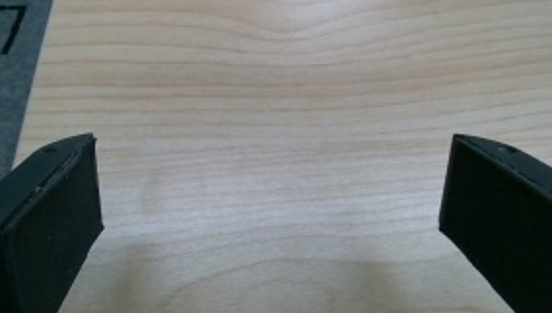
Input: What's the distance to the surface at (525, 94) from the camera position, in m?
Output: 0.154 m.
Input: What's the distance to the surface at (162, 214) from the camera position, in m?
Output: 0.120 m.
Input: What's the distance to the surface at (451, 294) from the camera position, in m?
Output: 0.119 m.
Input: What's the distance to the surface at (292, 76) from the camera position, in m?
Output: 0.147 m.
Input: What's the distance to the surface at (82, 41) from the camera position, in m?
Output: 0.145 m.
